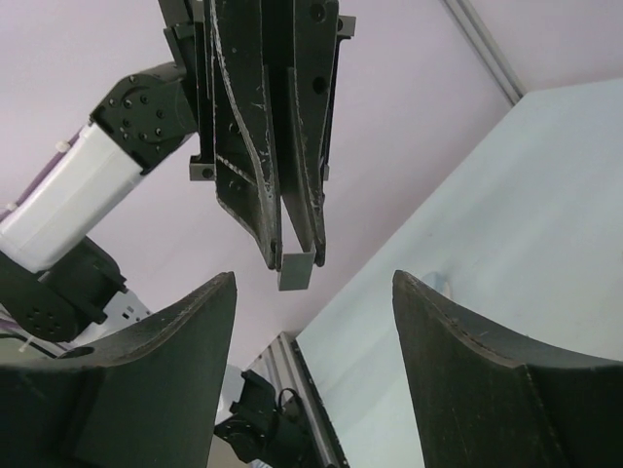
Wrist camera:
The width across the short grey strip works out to 0.5 in.
